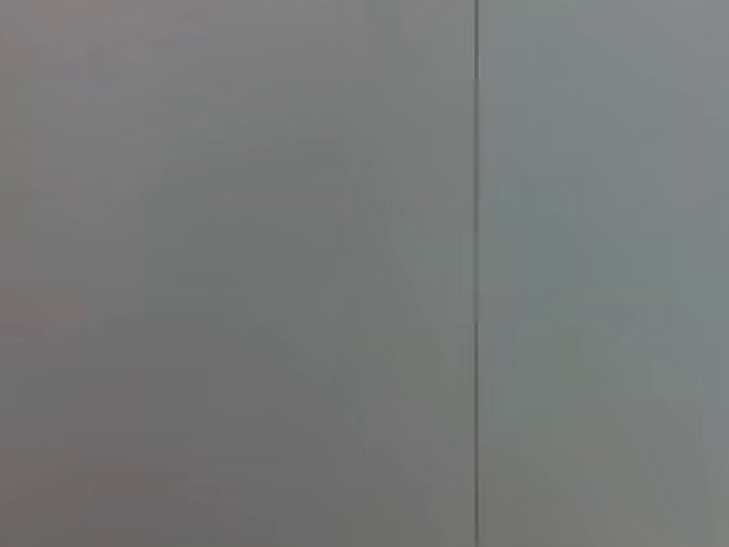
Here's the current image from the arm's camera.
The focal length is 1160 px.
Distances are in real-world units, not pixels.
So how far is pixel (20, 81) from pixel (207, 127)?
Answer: About 8.9 centimetres, straight-line.
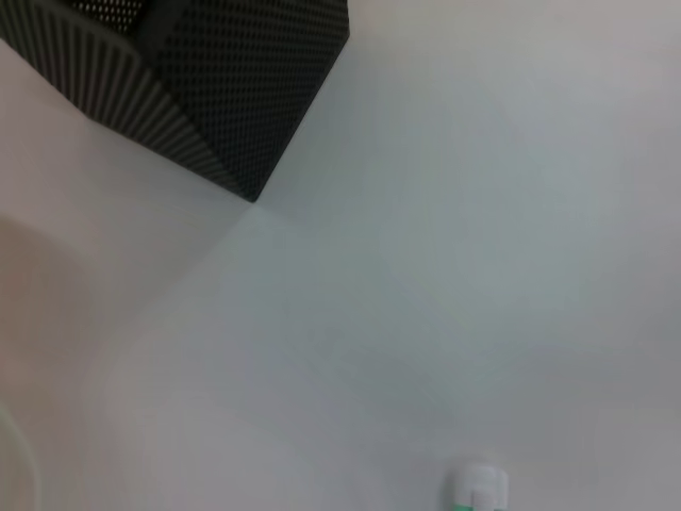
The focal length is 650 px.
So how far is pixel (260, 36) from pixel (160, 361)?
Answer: About 11.0 centimetres, straight-line.
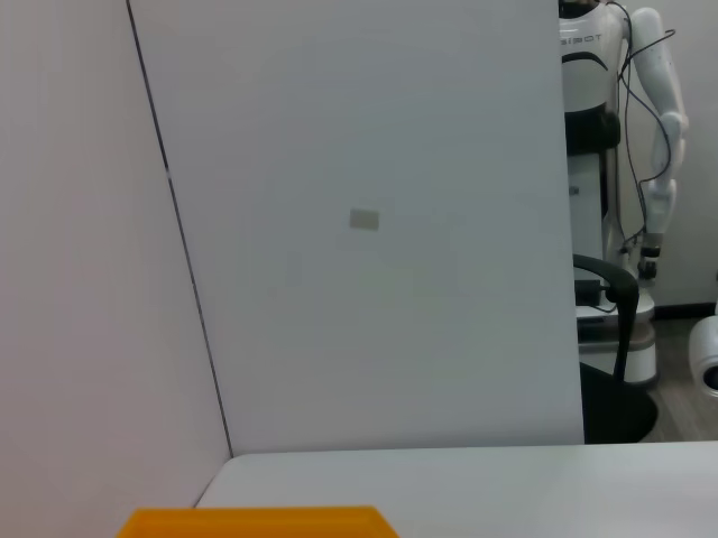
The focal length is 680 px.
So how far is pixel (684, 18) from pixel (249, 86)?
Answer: About 219.0 centimetres, straight-line.
